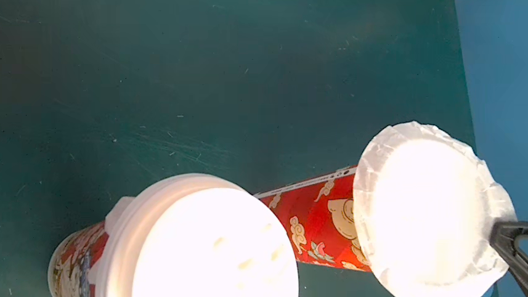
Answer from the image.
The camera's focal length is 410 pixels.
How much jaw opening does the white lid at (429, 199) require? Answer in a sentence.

Measured across, the white lid at (429, 199) comes to 11.4 centimetres.

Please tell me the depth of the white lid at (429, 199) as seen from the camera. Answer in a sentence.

The white lid at (429, 199) is at a depth of 27.1 centimetres.

